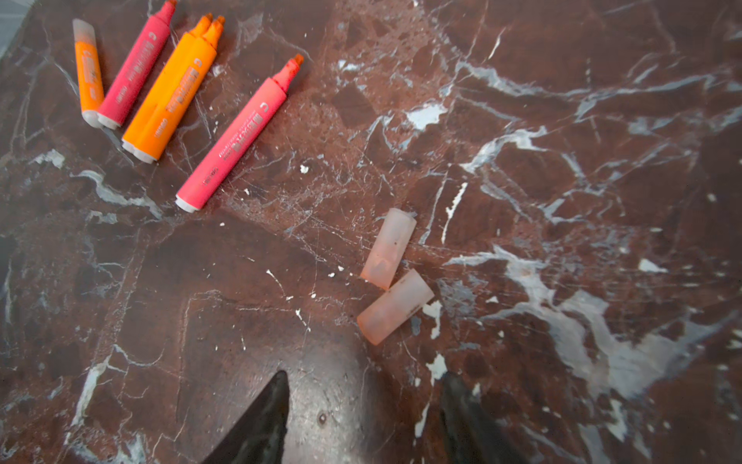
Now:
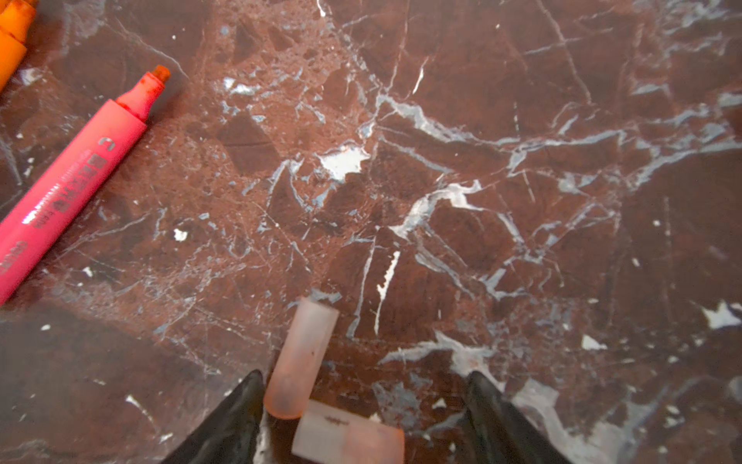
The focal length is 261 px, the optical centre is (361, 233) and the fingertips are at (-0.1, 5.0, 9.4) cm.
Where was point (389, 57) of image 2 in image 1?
[470, 31]
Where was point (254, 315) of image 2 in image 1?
[351, 224]
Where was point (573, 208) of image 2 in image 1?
[643, 148]
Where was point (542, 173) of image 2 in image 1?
[612, 118]
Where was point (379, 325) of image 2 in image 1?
[445, 237]
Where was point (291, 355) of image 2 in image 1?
[381, 244]
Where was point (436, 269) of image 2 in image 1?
[498, 197]
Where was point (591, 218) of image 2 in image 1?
[662, 157]
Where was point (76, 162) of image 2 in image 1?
[247, 118]
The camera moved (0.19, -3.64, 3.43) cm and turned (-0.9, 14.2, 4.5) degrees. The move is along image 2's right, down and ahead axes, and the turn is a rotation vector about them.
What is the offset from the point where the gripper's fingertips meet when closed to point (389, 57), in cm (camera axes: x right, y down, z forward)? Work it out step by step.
In image 1: (470, 31)
Lens distortion: small, but non-square pixels can throw off triangulation
Estimated depth ≈ 12.8 cm
Right of the camera ≈ 1.4 cm
Down from the camera ≈ -8.1 cm
Offset = (right, down, depth) − fingertips = (1.4, -8.1, 12.8) − (-0.1, 5.0, 9.4) = (1.5, -13.1, 3.4) cm
Is that point where the fingertips would close? no
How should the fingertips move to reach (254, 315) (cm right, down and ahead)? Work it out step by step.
In image 1: (351, 224)
Lens distortion: small
Without the rotation = (351, 224) rotated by (0.9, -14.2, -4.5) degrees = (283, 223)
Parallax in y = 223 − 315 = -92 px
Pixels from centre = 223 − 233 = -10 px
Depth = (focal length × move down − pixels from centre × move ahead) / parallax = (261 × (-3.64) − (-10) × 3.43) / (-92) = (-950.04 − (-34.3)) / (-92) = -915.74 / (-92) = 10.0 cm
Right of the camera ≈ -4.1 cm
Down from the camera ≈ 2.9 cm
Offset = (right, down, depth) − fingertips = (-4.1, 2.9, 10.0) − (-0.1, 5.0, 9.4) = (-4.0, -2.1, 0.6) cm
Is that point where the fingertips would close? maybe
